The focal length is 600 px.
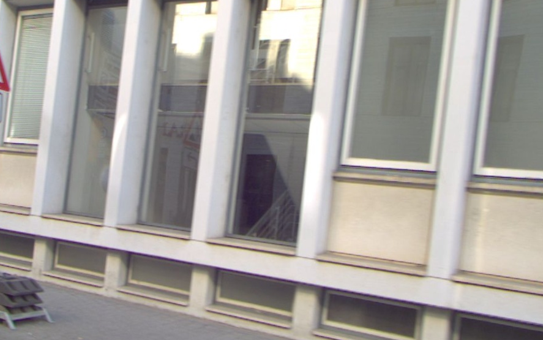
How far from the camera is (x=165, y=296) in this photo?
7291 millimetres

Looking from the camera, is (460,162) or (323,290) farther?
(323,290)

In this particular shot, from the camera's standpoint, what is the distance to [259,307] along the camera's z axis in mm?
6828

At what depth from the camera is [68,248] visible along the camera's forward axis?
8.17 meters

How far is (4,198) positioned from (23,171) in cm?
55

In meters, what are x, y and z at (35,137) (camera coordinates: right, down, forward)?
(-3.46, -0.47, 8.52)

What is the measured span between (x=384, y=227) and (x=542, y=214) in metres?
1.38

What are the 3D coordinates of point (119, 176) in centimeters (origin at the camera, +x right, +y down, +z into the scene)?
(-191, 7, 744)

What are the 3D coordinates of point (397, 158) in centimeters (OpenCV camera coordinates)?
(127, -10, 652)

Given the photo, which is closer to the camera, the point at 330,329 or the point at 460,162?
the point at 460,162

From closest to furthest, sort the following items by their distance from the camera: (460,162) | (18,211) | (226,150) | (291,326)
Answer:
(460,162), (291,326), (226,150), (18,211)

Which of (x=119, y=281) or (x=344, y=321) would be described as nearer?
(x=344, y=321)

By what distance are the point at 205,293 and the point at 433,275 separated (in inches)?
100

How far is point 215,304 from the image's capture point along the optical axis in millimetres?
7058

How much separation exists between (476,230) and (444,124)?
1.04 metres

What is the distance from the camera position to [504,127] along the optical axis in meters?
6.17

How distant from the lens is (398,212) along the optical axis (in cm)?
633

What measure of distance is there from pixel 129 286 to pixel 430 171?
383cm

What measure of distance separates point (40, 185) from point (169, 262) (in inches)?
85.9

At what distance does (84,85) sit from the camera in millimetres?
8535

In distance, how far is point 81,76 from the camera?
330 inches

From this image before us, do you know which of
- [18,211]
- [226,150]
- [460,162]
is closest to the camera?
[460,162]

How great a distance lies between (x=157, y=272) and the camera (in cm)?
741
